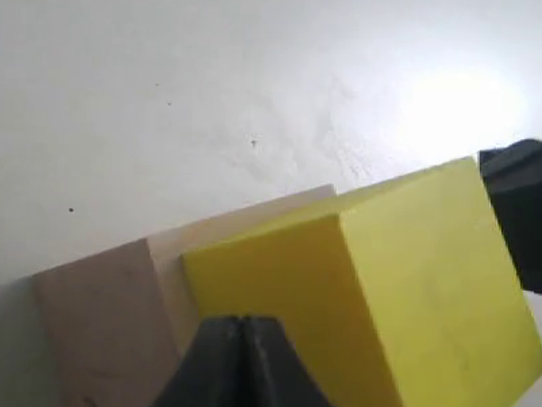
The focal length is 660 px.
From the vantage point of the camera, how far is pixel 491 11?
51.5 cm

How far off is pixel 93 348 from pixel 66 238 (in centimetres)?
5.5

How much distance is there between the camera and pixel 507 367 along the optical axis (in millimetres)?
164

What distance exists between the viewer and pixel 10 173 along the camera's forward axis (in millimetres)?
235

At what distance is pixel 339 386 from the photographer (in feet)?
0.49

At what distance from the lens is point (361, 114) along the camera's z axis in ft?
1.25

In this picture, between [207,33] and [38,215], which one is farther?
[207,33]

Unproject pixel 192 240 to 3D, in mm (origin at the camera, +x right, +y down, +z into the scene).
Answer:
(-22, 10, 184)

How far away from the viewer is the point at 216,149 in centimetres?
30.3

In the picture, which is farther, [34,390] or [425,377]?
[34,390]

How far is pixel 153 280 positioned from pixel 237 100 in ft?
0.52

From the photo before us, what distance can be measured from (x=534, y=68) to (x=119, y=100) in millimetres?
390

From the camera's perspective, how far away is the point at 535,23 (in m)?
0.56

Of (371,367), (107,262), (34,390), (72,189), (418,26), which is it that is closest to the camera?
(371,367)

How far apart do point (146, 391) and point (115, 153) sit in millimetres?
110

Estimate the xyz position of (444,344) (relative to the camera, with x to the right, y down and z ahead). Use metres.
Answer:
(0.038, 0.031, 0.150)

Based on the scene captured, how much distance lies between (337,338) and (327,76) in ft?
0.80

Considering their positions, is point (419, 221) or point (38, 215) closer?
point (419, 221)

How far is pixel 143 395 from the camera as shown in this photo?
0.630 ft

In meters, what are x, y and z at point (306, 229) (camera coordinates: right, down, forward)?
(0.007, 0.005, 0.142)

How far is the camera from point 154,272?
0.17 metres

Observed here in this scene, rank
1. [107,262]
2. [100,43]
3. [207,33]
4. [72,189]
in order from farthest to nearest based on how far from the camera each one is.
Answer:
1. [207,33]
2. [100,43]
3. [72,189]
4. [107,262]

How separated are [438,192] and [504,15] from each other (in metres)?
0.42
